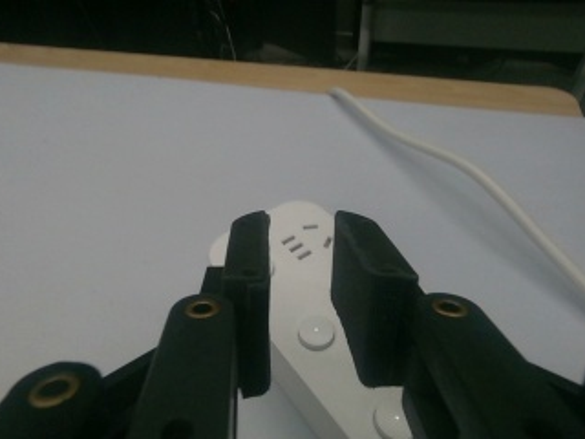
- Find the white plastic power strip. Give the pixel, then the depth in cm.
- [309, 302], 17.4cm
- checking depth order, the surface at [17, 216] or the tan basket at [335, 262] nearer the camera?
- I'd need a view that shows the tan basket, and this one doesn't.
